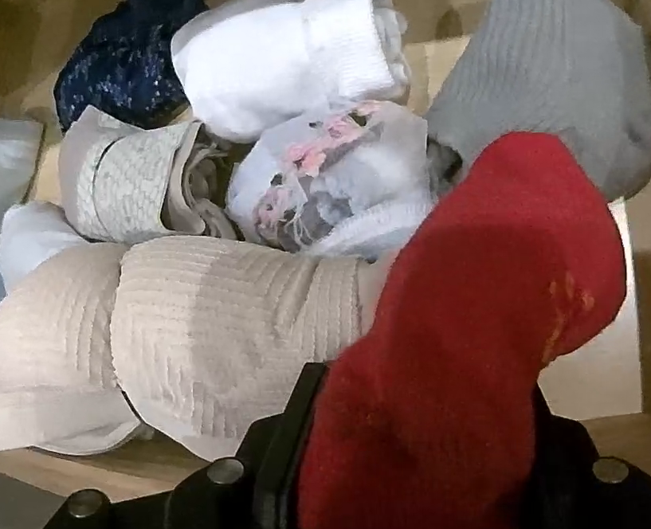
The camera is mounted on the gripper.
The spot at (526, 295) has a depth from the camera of 9.5 centimeters.
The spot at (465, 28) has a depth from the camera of 18.2 centimeters.
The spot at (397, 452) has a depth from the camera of 8.1 centimeters.
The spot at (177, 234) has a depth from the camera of 16.9 centimeters.
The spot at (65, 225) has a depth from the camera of 20.6 centimeters.
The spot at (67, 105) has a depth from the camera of 22.4 centimeters.
